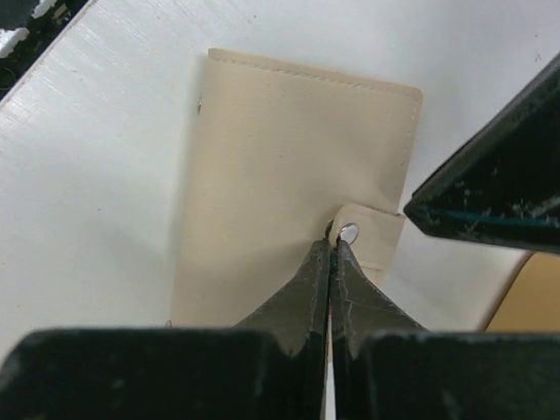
Within 1.3cm, is the end effector aimed at the beige card holder near [305, 130]? Yes or no?

no

